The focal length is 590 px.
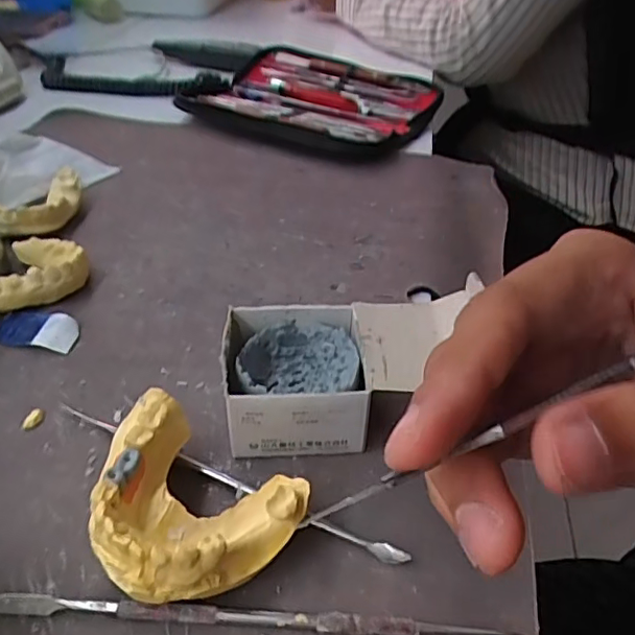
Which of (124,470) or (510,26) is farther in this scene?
(510,26)

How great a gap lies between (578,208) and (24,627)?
825mm

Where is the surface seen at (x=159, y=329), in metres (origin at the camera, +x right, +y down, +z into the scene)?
(-0.079, 0.006, 0.294)

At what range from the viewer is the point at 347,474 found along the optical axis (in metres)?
0.23

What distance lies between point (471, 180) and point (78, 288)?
29.1 cm

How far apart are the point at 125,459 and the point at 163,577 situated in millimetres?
42

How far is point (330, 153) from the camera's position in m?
0.45

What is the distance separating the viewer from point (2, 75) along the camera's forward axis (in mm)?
512

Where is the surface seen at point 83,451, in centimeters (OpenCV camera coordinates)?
(-9.4, 5.4, 23.5)

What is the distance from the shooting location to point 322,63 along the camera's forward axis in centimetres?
56.6

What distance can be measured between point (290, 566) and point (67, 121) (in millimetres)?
426

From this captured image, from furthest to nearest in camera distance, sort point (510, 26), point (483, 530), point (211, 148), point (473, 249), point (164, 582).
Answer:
point (510, 26) → point (211, 148) → point (473, 249) → point (164, 582) → point (483, 530)

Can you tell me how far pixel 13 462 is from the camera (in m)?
0.23

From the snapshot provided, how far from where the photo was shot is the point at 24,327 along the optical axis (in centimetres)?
28.6

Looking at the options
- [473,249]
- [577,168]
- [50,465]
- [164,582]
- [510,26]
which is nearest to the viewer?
[164,582]

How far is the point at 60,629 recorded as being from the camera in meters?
0.18

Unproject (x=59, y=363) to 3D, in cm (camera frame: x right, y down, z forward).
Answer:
(-12.0, 2.2, 27.2)

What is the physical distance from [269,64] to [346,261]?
31.7 centimetres

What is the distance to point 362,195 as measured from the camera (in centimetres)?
40.3

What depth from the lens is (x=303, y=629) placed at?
183 millimetres

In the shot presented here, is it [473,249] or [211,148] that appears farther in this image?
[211,148]

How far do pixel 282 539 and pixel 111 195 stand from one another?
28.8 centimetres

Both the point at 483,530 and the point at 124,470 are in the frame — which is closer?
the point at 483,530
